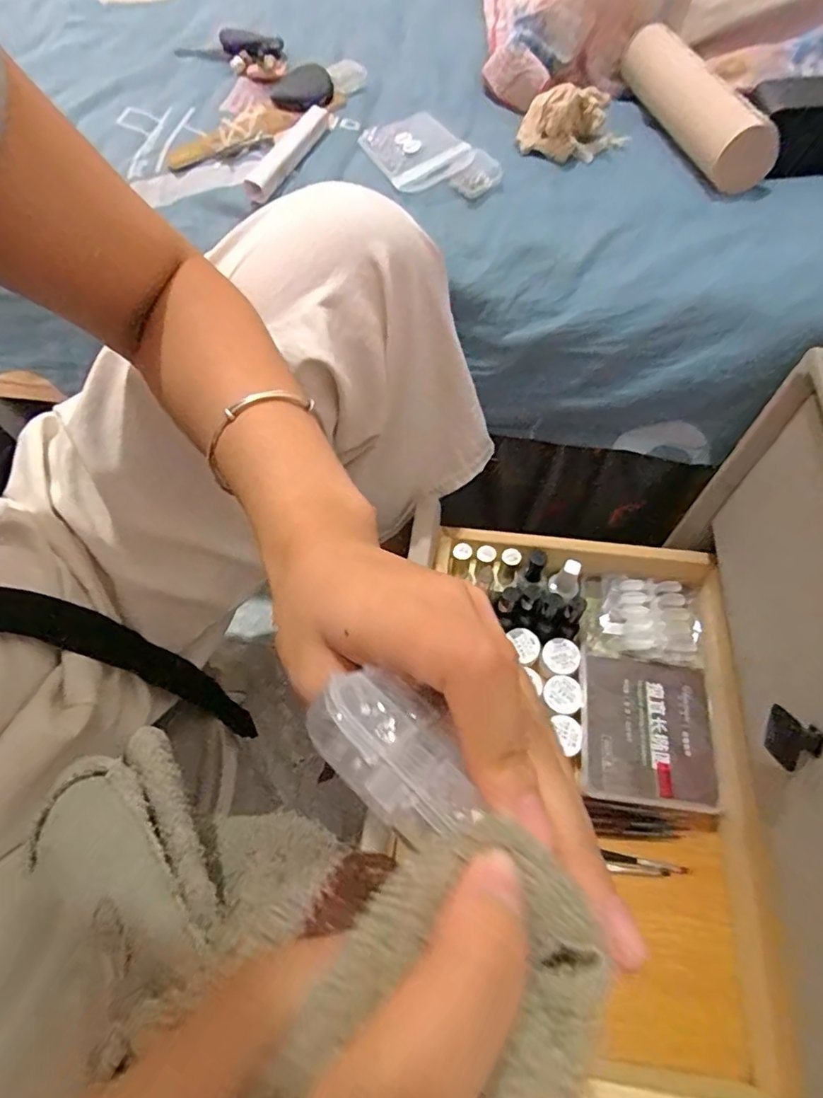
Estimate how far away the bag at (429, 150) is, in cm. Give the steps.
Opposite edges: (372, 126), (479, 197)
Real size ≈ 10.6 cm
Size in pixels = √((479 − 372)² + (197 − 126)²) = 128 px
Focal length ≈ 560 px
Distance = focal length × real size ÷ size in pixels = 560 × 10.6 ÷ 128 = 46.4 cm
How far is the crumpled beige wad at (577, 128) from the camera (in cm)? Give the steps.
Opposite edges: (515, 139), (625, 139)
Real size ≈ 9.1 cm
Size in pixels = 625 − 515 = 110 px
Distance = focal length × real size ÷ size in pixels = 560 × 9.1 ÷ 110 = 46.3 cm
